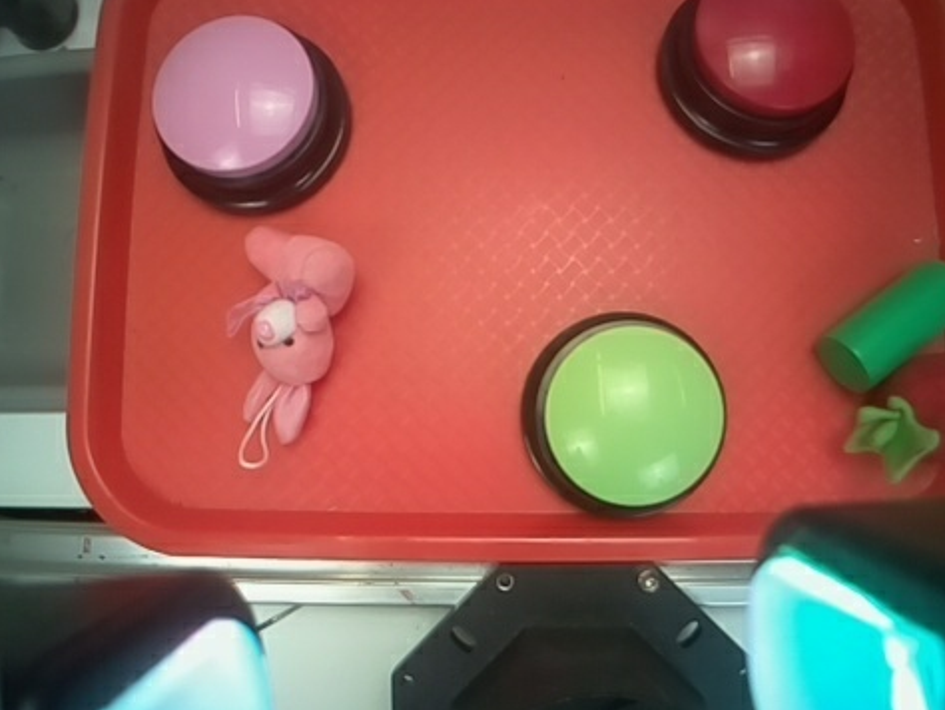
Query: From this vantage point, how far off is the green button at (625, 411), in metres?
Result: 0.259 metres, roughly.
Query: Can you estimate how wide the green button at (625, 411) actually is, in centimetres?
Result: Looks like 7.2 centimetres.
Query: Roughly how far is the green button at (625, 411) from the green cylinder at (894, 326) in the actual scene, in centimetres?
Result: 12.1 centimetres
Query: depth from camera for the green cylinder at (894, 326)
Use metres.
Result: Around 0.270 metres.
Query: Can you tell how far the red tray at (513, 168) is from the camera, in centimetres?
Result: Estimated at 29.8 centimetres.
